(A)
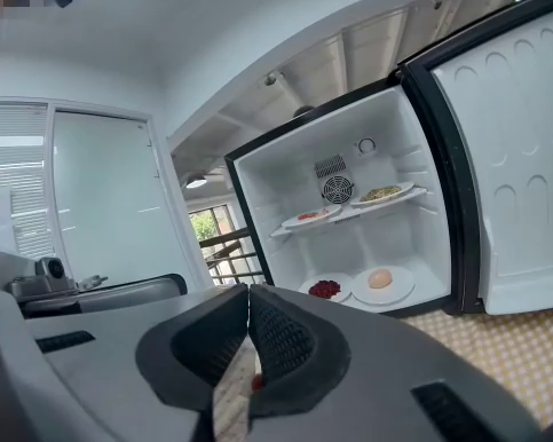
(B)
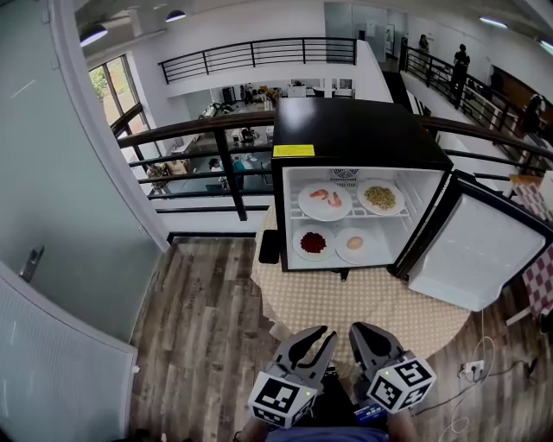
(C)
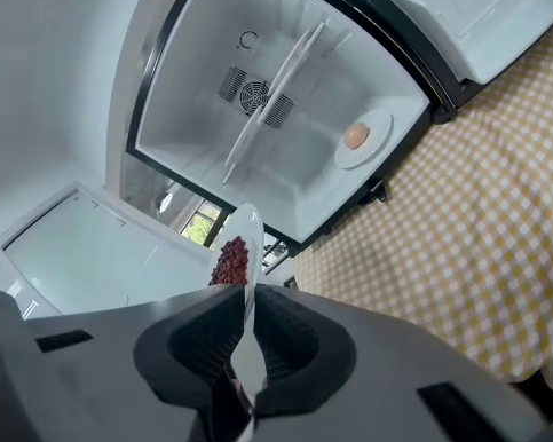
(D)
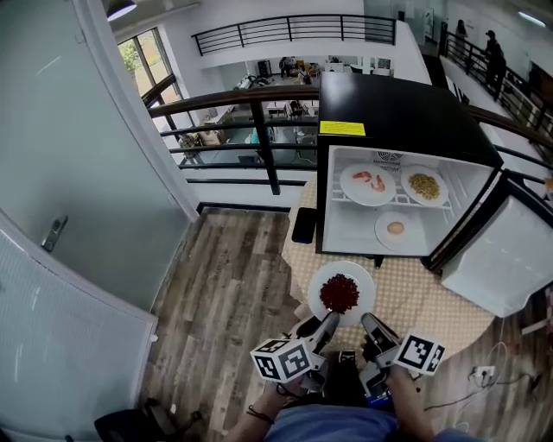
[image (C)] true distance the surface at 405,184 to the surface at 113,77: 1.658 m.
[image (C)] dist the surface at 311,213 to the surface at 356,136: 0.197 m.
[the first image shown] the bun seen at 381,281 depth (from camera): 0.388 m.
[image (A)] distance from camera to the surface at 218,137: 4.010 m.
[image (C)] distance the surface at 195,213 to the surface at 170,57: 4.296 m.
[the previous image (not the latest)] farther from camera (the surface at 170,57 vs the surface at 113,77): The surface at 113,77.
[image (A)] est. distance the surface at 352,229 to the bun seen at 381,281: 0.177 m.
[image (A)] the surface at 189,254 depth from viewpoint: 1.407 m.
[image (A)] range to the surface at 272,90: 3.133 m.
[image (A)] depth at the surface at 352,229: 0.518 m.
